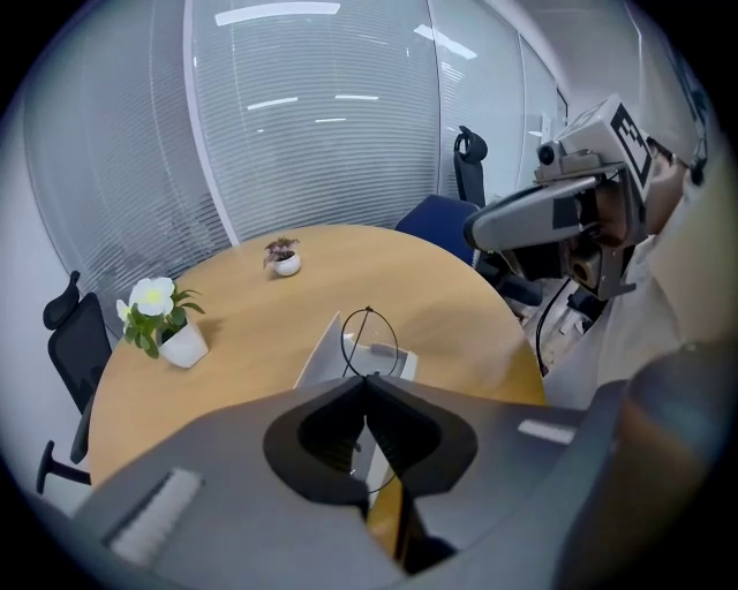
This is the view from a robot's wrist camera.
> For this image, determine the depth of the spot at pixel <385, 304>. Roughly is fine.
Roughly 291 millimeters.
> Tell me the distance from the viewpoint to the spot at pixel <400, 182>. Roughly is fine.
Roughly 811 millimeters.
> Is the spot at pixel <423, 348> nearer than 300 millimeters to the camera or not?
Yes.
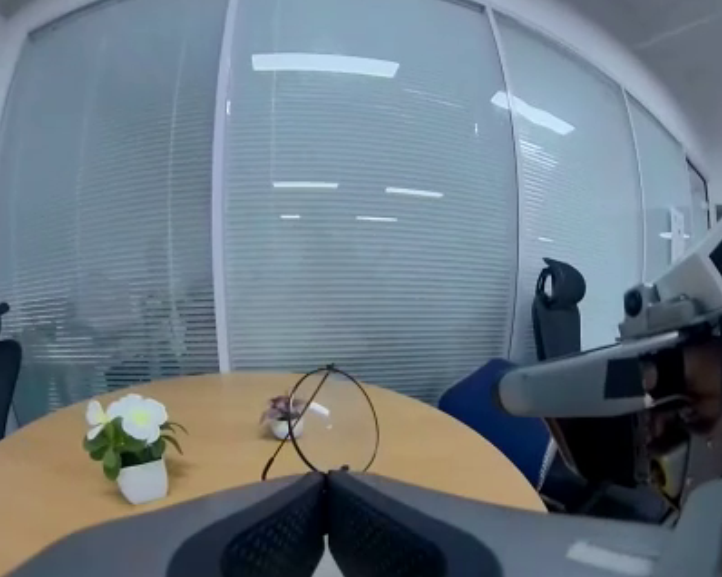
> For this image, determine the depth of the spot at pixel <528, 171>. Roughly is fine.
Roughly 1082 millimeters.
> Tell me the distance from the viewpoint to the spot at pixel <416, 409>. Roughly is fine.
Roughly 610 millimeters.
> Is the spot at pixel <287, 322> nearer than 1800 millimeters to the camera or not?
Yes.
